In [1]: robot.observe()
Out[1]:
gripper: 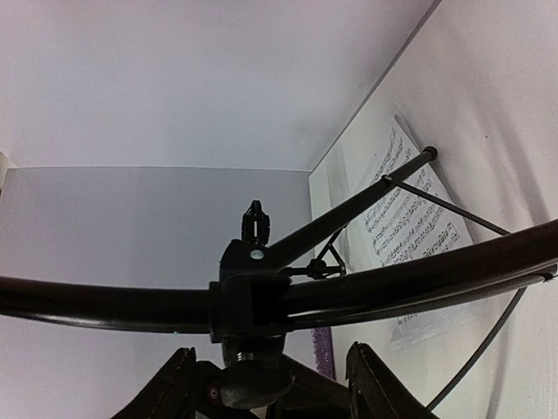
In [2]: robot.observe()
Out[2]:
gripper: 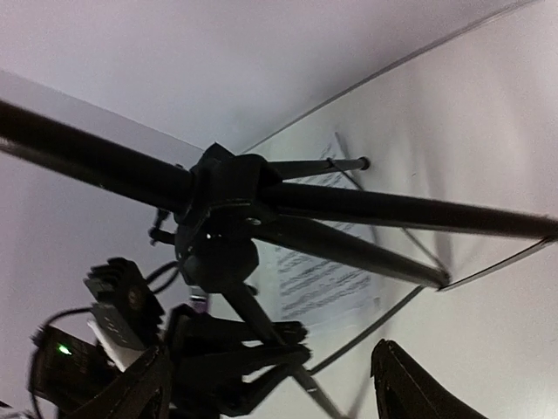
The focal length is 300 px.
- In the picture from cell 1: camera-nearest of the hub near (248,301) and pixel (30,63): The hub near (248,301)
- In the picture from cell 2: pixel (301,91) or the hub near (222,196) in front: The hub near (222,196)
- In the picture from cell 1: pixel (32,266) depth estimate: 0.633 m
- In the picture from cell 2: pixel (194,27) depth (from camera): 0.431 m
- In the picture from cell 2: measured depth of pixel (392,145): 0.383 m
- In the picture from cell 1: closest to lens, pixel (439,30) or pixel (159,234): Pixel (439,30)
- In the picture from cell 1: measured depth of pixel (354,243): 0.566 m
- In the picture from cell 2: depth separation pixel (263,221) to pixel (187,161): 0.702 m
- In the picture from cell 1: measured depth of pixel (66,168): 0.735 m
